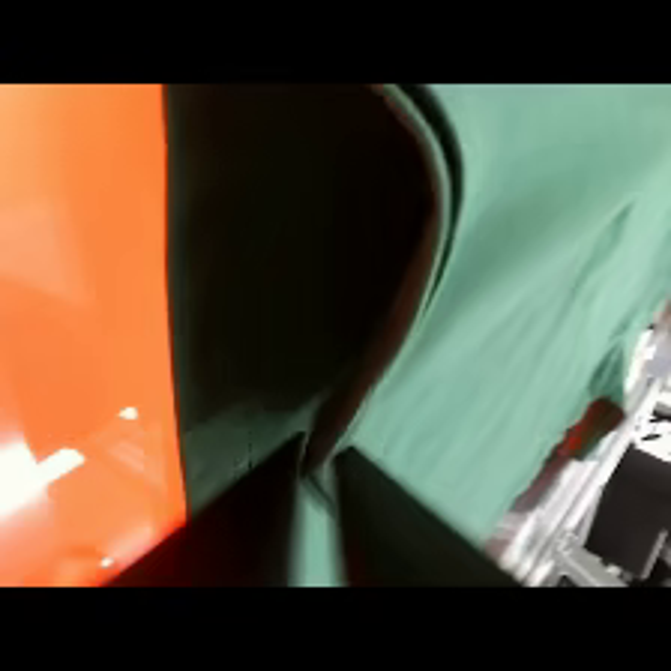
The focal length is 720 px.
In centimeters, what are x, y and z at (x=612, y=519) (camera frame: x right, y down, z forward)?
(34.2, 19.7, 82.1)

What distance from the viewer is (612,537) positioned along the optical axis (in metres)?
0.827

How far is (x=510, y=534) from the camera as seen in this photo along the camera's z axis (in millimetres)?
586

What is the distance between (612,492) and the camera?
0.813 meters

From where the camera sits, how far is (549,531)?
70.2 centimetres

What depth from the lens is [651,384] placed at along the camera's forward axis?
912mm

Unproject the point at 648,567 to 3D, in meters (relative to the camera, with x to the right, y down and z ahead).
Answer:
(0.380, 0.250, 0.815)

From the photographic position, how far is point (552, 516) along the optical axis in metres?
0.699

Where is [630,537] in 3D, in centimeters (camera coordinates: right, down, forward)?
(36.0, 21.6, 81.5)

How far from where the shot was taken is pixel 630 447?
829 millimetres

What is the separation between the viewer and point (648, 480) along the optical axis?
31.41 inches

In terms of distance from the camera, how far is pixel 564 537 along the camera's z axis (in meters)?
0.706
